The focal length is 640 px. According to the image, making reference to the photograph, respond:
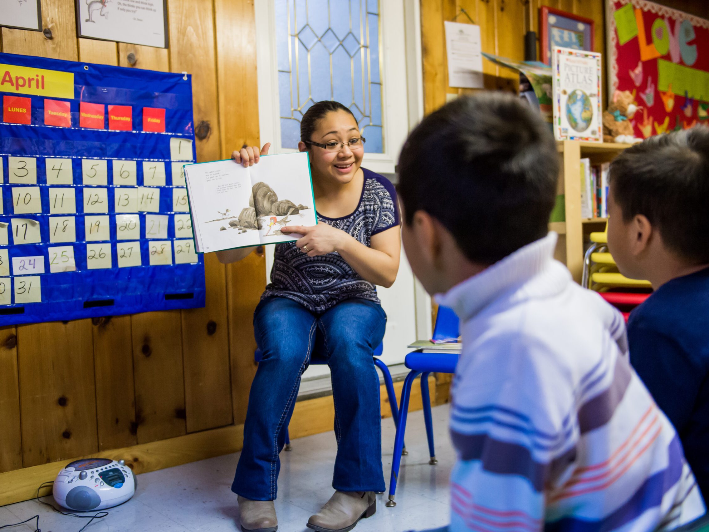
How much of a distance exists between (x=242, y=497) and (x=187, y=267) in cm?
82

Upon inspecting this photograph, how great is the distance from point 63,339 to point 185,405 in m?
0.46

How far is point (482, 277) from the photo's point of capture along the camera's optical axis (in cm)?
54

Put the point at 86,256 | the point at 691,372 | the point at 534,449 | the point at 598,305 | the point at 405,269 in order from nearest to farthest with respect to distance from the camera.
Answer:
the point at 534,449 < the point at 598,305 < the point at 691,372 < the point at 86,256 < the point at 405,269

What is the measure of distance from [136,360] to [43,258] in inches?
16.9

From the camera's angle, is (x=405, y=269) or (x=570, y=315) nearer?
(x=570, y=315)

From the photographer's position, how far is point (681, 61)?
388 centimetres

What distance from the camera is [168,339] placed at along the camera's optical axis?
2.14 meters

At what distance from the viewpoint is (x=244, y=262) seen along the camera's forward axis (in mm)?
2271

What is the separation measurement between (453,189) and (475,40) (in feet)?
8.33

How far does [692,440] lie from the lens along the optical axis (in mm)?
761

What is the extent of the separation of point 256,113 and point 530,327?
1954 mm

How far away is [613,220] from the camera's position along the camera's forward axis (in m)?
0.93

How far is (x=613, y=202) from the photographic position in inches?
36.4

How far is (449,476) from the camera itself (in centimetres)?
200

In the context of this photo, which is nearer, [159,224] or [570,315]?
[570,315]

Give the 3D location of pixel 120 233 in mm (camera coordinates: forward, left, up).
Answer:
(2039, 743, 102)

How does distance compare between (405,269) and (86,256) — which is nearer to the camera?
(86,256)

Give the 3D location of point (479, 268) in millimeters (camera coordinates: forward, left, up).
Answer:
(607, -119, -3)

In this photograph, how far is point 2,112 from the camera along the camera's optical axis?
183cm

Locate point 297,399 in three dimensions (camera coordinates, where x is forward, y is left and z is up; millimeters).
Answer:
(2444, 216, -510)

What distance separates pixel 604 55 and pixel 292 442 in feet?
8.72

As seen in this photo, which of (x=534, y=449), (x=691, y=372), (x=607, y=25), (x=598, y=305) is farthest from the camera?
(x=607, y=25)
